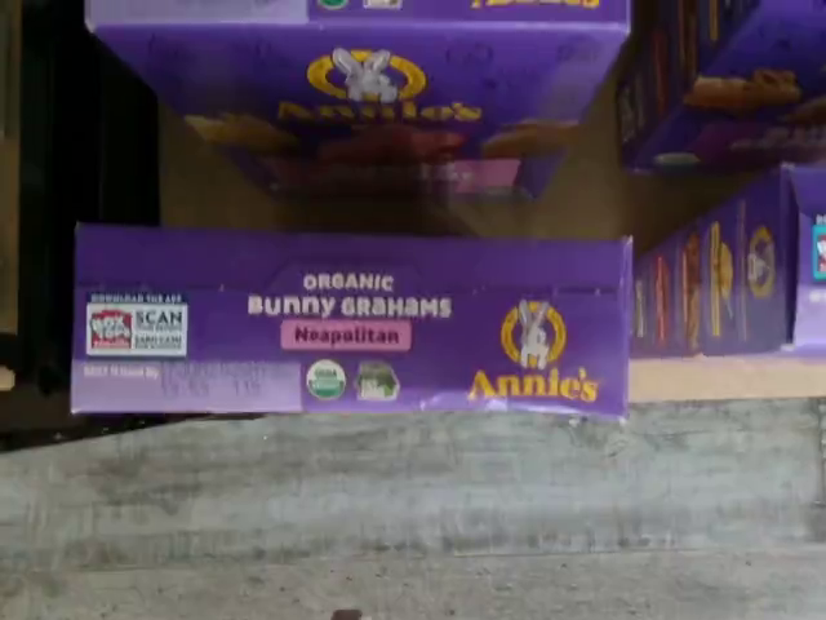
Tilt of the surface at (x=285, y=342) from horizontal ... 3°
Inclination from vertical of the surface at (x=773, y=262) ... 0°
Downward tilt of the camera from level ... 82°
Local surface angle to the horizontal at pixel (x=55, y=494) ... 0°
